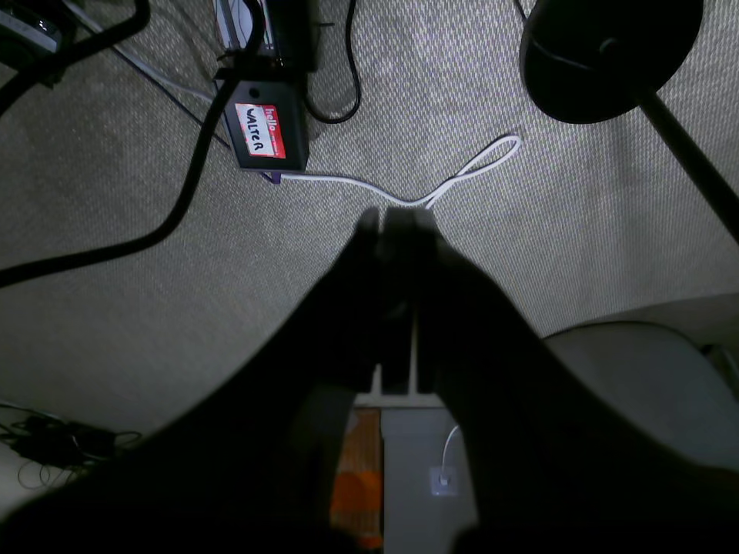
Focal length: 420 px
In this image, the depth of the red label @ x=264, y=131 is roughly 563 mm.
By my estimate, point x=416, y=135 is 639 mm from the camera.
Out of point x=533, y=110 and point x=182, y=309, the one further from the camera is point x=182, y=309.
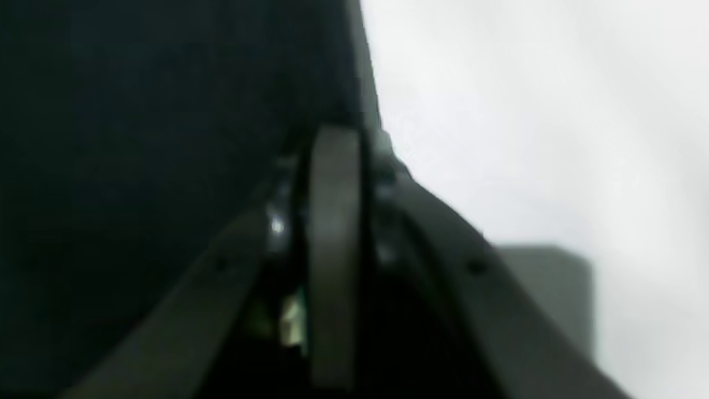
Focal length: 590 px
In this image, the depth of point x=492, y=95 is roughly 167 mm.
By my estimate, point x=124, y=56 is 159 mm from the camera.
